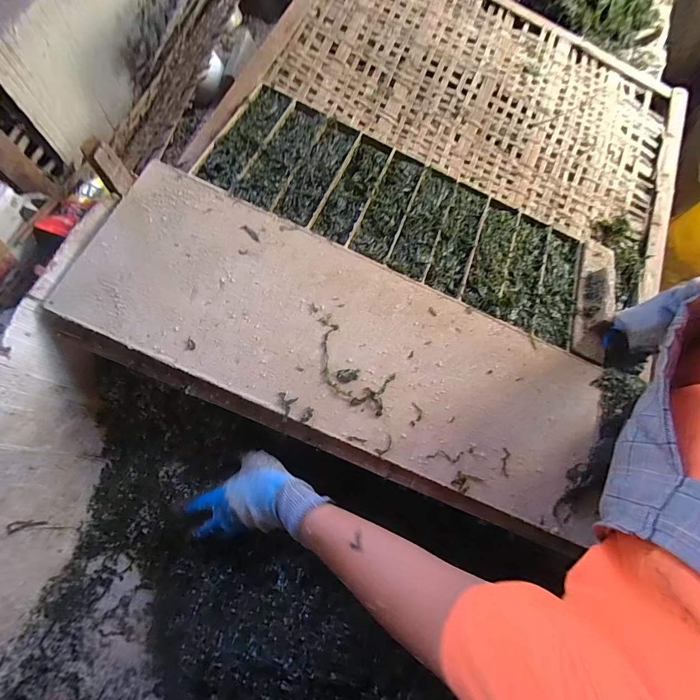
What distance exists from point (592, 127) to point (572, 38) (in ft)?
0.84

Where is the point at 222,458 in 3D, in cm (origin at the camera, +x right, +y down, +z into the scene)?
(-17.9, 15.2, 47.4)

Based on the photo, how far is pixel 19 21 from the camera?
39.3 centimetres

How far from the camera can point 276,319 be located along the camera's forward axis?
43.5 cm

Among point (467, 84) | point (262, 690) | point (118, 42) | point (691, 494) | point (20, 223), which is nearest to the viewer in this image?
point (691, 494)

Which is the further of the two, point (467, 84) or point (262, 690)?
point (467, 84)

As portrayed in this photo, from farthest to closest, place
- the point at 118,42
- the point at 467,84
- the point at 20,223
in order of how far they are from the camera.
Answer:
the point at 467,84, the point at 118,42, the point at 20,223

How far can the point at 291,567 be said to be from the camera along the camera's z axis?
0.40 meters

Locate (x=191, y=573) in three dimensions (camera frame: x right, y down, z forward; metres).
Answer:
(-0.210, 0.294, 0.445)

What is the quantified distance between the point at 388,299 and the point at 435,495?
0.26 meters

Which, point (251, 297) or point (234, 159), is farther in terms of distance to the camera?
point (234, 159)

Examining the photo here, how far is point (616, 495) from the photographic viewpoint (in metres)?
0.25

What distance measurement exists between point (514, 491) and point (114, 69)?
0.85 metres

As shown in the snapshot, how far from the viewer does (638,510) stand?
212mm

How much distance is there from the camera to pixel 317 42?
0.62 metres

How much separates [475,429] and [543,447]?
3.72 inches

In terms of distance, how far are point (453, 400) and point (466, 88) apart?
0.59m

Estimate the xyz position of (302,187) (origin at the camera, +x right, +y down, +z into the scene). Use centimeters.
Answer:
(-7.1, -23.7, 50.3)

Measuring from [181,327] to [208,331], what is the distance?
1.25 inches

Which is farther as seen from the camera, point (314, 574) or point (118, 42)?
point (118, 42)

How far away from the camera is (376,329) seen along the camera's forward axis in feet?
1.49

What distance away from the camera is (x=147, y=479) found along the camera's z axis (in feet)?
1.64

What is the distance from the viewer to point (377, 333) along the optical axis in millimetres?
454
